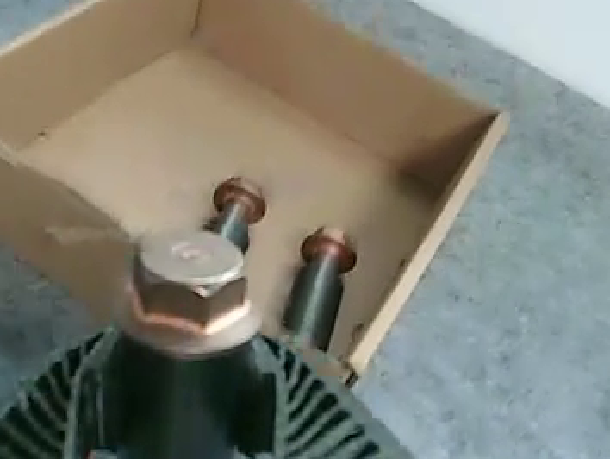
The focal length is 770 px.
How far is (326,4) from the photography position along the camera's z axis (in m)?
0.440

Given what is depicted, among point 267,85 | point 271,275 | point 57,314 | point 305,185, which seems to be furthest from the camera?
point 267,85

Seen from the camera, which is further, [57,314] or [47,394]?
[57,314]

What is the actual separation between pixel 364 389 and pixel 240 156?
0.113 meters

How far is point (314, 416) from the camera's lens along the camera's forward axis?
0.101m

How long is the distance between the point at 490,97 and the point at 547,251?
109 mm

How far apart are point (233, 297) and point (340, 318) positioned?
18.6 centimetres

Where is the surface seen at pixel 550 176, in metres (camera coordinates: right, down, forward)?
(0.119, -0.026, 0.394)

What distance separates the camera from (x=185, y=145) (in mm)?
321

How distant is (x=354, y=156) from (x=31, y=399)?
0.266 meters

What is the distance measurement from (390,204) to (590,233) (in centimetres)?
10.0

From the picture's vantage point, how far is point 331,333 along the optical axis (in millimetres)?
268

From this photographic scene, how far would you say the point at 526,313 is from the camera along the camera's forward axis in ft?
1.061

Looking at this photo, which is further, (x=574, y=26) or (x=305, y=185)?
(x=574, y=26)

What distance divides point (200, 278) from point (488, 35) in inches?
16.02

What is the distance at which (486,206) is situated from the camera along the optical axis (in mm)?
362

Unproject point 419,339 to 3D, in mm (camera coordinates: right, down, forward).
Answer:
(42, 40, 296)

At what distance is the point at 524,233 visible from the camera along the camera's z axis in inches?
14.09

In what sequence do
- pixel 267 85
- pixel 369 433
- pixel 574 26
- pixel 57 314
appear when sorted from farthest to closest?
pixel 574 26, pixel 267 85, pixel 57 314, pixel 369 433

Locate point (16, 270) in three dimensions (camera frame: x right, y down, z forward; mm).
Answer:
(-98, 14, 257)

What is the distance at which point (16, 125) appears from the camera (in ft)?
0.904

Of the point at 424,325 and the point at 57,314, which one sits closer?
the point at 57,314

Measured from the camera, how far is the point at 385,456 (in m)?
0.094
